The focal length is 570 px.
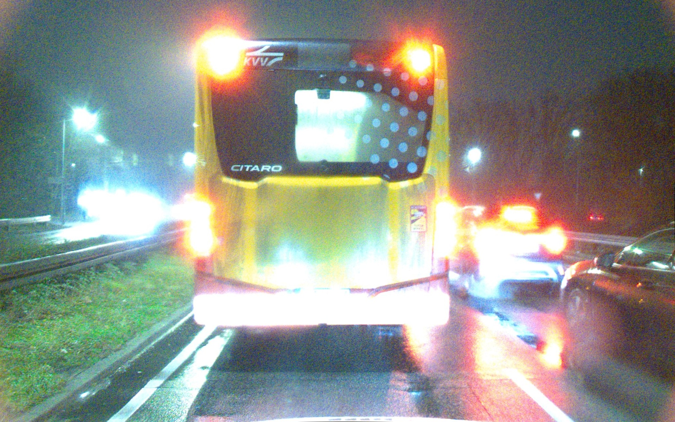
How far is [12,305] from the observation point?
646cm

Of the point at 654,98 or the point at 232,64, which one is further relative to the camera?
the point at 654,98

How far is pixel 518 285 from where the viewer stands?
1006cm

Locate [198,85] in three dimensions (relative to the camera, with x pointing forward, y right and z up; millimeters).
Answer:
(5390, -1369, 1102)

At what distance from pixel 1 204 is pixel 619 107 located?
1486 inches

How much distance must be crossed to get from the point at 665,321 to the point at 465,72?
2745 millimetres

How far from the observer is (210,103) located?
536 cm

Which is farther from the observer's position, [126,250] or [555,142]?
[555,142]

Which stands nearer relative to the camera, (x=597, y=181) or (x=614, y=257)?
(x=614, y=257)

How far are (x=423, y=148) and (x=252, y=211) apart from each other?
1.72 metres

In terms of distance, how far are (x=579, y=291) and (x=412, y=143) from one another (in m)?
3.01

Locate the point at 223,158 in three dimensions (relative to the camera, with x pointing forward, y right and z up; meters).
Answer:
(5.39, -1.14, 0.45)

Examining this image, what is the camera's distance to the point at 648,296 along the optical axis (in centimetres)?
520

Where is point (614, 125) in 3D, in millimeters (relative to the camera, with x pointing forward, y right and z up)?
(34975, 16741, 4814)

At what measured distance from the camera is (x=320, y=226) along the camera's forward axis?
5.35 meters

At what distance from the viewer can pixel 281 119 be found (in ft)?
17.5

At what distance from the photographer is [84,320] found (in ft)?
21.3

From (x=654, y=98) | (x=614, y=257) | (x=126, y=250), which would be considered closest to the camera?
(x=614, y=257)

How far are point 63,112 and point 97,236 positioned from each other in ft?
157

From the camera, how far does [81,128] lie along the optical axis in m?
62.5

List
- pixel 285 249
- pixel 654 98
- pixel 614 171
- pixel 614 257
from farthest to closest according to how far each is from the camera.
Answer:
pixel 614 171
pixel 654 98
pixel 614 257
pixel 285 249

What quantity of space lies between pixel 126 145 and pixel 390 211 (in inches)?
2648

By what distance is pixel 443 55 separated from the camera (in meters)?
5.48
